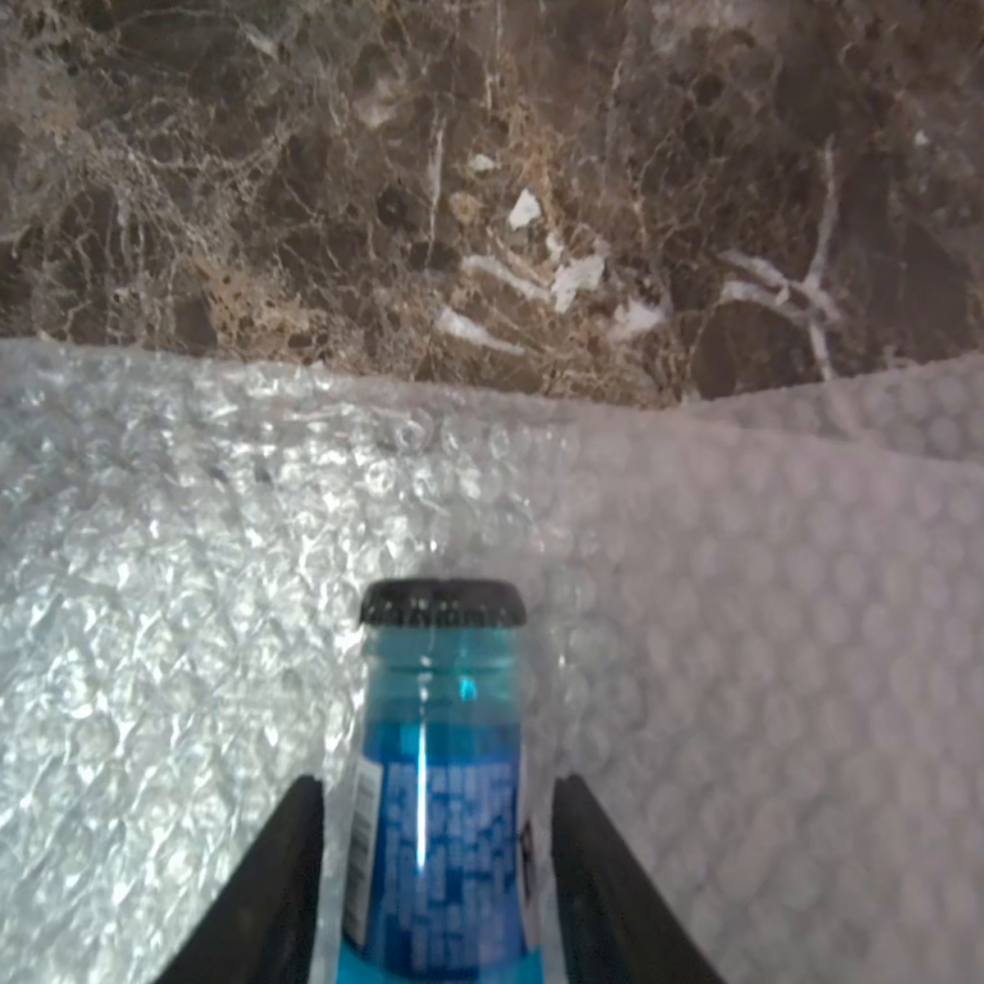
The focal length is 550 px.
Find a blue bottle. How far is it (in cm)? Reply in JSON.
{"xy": [437, 904], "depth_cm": 7.8}
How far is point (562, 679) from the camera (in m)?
0.124
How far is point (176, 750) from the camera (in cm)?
11.7
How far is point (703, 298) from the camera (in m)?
0.143
